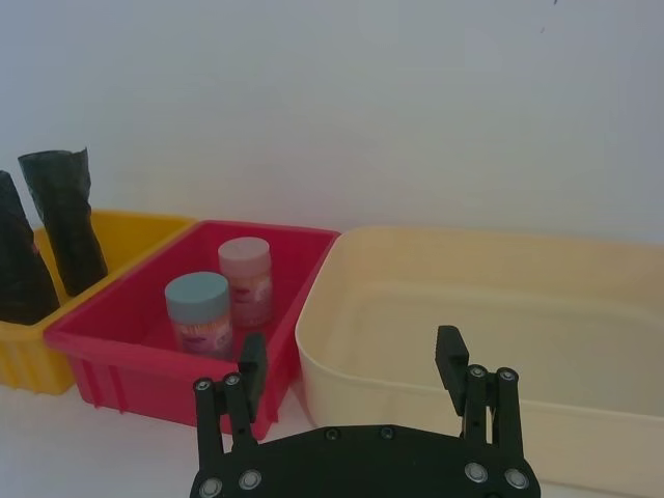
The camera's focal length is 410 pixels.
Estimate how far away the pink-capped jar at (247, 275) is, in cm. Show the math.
Physical size ≈ 8.7 cm
Edges: (242, 238), (254, 326)
Apparent size = sqrt((254 - 242)^2 + (326 - 238)^2) = 89 px
Depth = focal length * physical size / apparent size = 410 * 8.7 / 89 = 40.1 cm
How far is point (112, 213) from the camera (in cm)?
51.9
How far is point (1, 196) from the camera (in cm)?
31.4
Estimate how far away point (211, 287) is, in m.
0.324
